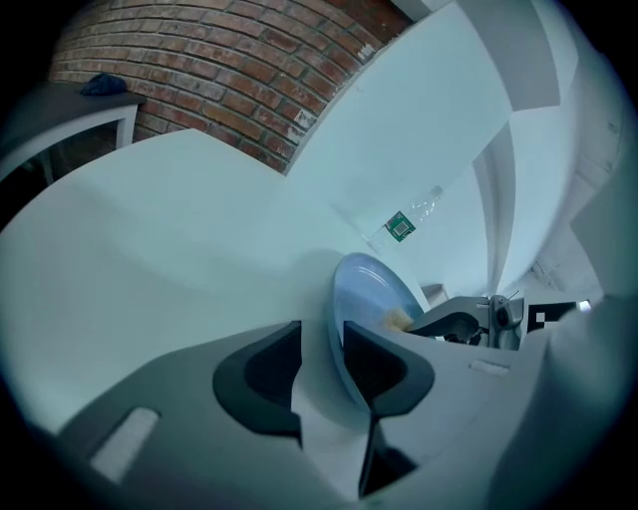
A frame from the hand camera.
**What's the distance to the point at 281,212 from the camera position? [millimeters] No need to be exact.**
Estimated at 239 millimetres.

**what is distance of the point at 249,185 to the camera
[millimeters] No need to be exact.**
Somewhere near 229 millimetres.

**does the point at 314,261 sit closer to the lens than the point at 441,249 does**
yes

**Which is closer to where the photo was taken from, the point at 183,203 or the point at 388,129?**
Closer: the point at 183,203

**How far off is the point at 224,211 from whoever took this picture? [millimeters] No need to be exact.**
162 millimetres, roughly.

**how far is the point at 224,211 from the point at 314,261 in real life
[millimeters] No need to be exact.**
I'd say 135 millimetres.

